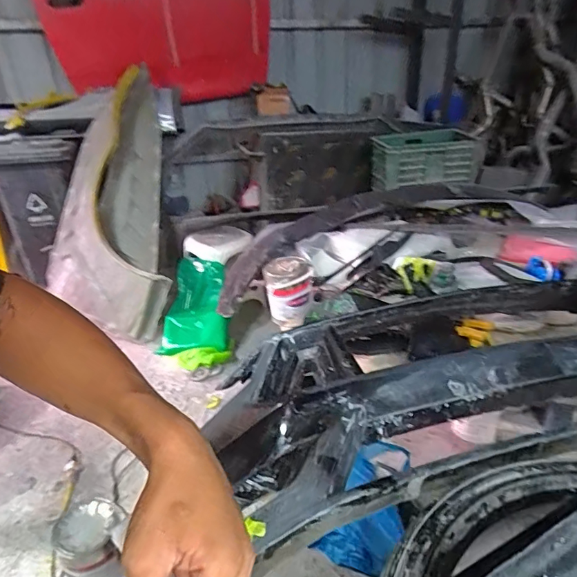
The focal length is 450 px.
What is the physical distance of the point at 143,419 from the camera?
325mm

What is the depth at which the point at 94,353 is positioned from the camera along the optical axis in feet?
1.16

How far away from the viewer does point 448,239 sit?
82.70 inches

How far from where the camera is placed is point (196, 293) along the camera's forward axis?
7.703 feet

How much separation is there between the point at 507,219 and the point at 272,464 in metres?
1.81

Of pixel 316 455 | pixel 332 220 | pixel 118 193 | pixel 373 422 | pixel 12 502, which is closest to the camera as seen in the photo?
pixel 316 455

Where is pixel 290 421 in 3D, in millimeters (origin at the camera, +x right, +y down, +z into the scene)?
(4, 236, 803)

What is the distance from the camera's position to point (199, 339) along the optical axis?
7.285 ft

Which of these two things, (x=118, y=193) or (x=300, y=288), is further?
(x=118, y=193)

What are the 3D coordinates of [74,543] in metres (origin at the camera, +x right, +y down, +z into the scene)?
(-0.549, 0.654, 1.158)

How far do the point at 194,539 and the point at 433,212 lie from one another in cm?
218.7

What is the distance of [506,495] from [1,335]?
2.070 ft

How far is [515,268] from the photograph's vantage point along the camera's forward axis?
184.4 centimetres

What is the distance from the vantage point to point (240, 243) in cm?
243.1

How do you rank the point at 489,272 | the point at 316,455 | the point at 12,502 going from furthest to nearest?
the point at 489,272 > the point at 12,502 > the point at 316,455

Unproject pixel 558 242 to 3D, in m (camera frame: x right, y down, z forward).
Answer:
(1.176, -0.200, 1.970)

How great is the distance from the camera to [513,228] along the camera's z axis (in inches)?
81.09

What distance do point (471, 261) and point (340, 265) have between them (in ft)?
1.82

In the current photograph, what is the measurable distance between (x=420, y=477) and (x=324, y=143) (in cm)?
238.8

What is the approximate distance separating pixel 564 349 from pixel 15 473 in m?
1.76

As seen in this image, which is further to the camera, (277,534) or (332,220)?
(332,220)

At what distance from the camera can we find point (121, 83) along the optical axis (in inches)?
101.45

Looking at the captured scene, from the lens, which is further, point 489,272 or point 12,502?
point 489,272
